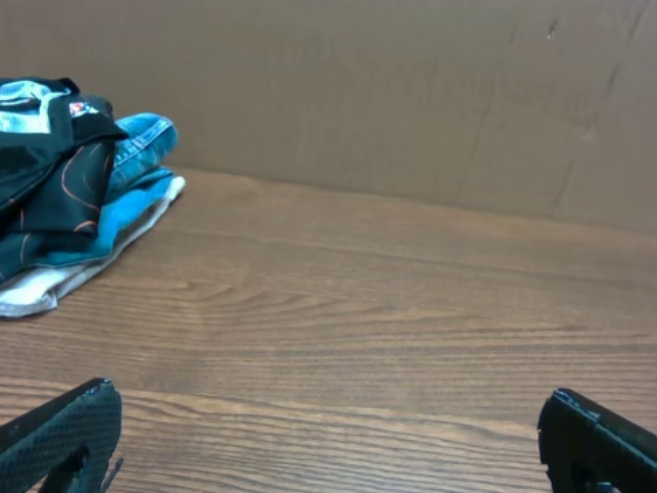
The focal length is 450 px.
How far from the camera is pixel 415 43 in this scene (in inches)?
20.78

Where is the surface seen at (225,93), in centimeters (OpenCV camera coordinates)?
(-13.1, -19.3, 56.4)

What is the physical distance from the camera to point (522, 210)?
0.645 metres

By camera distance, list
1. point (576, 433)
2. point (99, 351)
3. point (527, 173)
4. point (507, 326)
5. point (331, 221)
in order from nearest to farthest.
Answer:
point (576, 433) → point (99, 351) → point (507, 326) → point (331, 221) → point (527, 173)

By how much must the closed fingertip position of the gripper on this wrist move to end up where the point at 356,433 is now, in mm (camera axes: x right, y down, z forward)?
(18, 87, 190)

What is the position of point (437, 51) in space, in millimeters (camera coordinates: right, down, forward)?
(131, -235, 532)

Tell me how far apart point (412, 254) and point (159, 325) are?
27.6 cm

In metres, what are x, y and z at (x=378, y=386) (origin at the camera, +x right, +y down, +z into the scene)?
(0.036, 0.102, 0.323)

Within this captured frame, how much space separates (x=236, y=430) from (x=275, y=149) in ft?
1.339

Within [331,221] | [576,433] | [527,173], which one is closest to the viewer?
[576,433]

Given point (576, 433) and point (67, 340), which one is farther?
point (67, 340)

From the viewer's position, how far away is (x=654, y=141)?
0.588m

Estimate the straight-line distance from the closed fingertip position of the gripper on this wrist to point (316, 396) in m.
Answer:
0.224

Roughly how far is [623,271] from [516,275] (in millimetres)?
159

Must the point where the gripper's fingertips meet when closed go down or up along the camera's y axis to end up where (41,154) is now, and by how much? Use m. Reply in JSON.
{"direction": "up", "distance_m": 0.104}

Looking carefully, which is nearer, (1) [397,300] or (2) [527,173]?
(1) [397,300]

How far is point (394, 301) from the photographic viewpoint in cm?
41.5

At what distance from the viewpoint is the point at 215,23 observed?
1.713ft

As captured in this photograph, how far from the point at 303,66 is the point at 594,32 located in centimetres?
35.0

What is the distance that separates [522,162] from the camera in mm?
606

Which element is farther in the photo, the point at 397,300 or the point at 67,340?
the point at 397,300

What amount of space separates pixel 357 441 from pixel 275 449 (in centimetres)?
5.2

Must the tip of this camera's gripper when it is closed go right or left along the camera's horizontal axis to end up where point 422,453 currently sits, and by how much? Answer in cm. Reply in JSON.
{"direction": "right", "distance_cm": 5.9}

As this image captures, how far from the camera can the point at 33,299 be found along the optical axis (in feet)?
1.054

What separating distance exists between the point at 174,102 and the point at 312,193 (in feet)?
0.695

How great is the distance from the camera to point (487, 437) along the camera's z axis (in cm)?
29.7

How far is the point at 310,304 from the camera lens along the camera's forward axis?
0.394 metres
